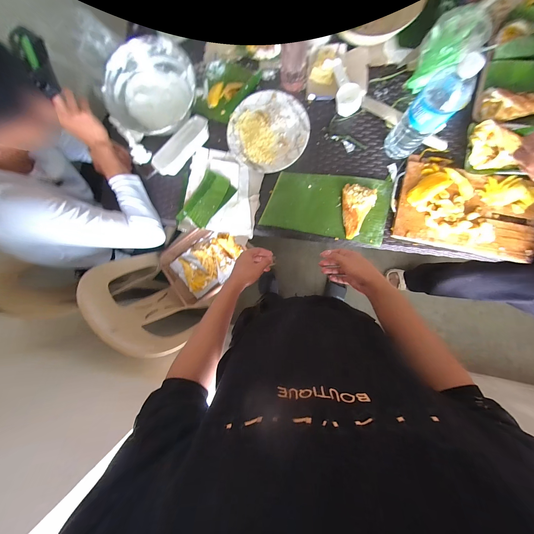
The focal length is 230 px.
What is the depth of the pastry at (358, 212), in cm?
61.8
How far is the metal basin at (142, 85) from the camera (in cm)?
62.2
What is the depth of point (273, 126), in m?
0.627
